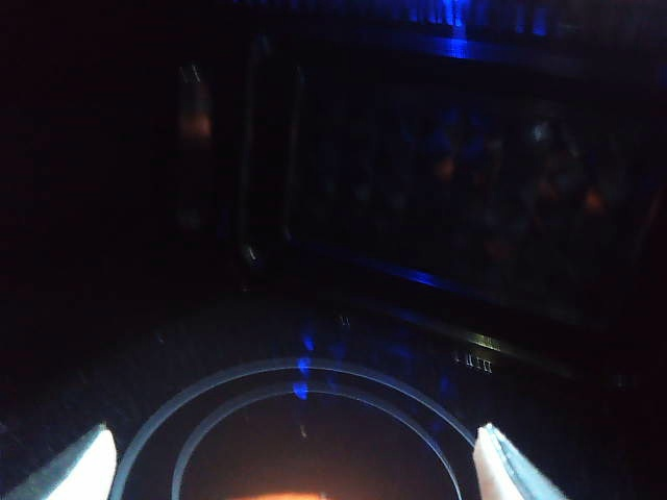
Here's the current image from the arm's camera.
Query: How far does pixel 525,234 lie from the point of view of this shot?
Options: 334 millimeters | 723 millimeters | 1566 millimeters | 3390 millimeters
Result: 334 millimeters
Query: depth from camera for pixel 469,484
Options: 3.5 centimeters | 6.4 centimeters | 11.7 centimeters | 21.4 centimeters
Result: 21.4 centimeters
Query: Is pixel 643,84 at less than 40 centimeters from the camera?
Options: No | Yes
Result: Yes
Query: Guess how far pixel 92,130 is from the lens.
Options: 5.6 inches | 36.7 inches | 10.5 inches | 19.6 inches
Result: 10.5 inches
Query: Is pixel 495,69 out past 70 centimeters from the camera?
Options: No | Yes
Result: No
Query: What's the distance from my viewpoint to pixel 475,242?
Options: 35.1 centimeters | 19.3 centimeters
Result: 35.1 centimeters
